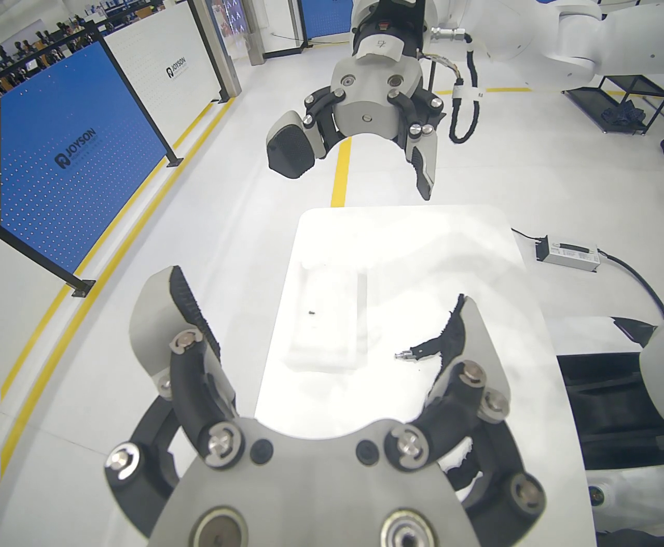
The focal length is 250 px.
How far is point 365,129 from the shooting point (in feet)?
0.71

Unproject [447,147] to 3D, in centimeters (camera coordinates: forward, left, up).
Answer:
(197.4, -105.8, 105.9)

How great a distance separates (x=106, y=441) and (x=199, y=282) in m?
0.90

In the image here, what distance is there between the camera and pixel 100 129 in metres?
1.73

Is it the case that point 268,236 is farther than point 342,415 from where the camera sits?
Yes

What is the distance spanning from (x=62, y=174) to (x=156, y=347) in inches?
89.07

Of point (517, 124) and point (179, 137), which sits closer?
point (517, 124)

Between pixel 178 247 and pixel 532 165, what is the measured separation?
8.558 ft

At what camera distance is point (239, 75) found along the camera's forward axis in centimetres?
386.0

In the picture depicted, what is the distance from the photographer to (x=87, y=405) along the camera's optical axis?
1190 millimetres

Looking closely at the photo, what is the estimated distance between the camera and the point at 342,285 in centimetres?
62.1

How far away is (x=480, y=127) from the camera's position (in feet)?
6.71

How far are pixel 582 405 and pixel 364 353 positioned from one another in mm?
737

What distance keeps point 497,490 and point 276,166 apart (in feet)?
0.81

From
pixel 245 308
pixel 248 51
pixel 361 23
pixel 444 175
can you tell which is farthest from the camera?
pixel 248 51

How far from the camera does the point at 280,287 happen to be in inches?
55.32

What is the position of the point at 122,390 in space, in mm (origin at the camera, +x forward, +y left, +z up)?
(1207, 990, -572)

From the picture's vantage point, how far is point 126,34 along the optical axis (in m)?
1.81

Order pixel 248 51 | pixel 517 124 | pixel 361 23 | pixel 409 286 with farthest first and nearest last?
1. pixel 248 51
2. pixel 517 124
3. pixel 409 286
4. pixel 361 23

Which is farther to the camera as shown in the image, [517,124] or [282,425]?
[517,124]

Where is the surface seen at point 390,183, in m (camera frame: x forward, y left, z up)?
(1.780, -0.529, 0.680)

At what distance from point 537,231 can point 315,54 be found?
14.215 ft

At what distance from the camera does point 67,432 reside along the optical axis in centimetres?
112.3
